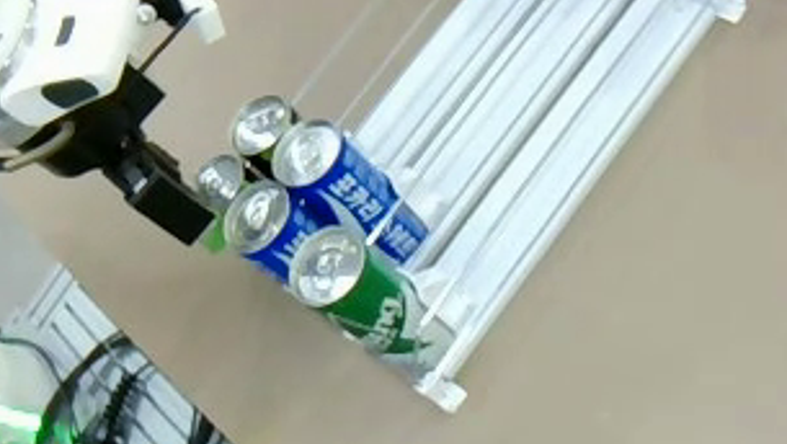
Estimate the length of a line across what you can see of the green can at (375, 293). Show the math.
Actual span ≈ 4.9 cm
Edges: (343, 329), (397, 270)
Span in the image = sqrt((397 - 343)^2 + (329 - 270)^2) = 80 px
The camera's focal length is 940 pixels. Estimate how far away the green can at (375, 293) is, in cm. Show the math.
Depth = focal length * actual span / span in the image = 940 * 4.9 / 80 = 57.6 cm
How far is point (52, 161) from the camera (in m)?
0.518
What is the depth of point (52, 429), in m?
0.982
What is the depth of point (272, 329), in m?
0.739
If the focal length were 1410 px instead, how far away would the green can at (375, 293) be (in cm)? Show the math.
Depth = focal length * actual span / span in the image = 1410 * 4.9 / 80 = 86.4 cm
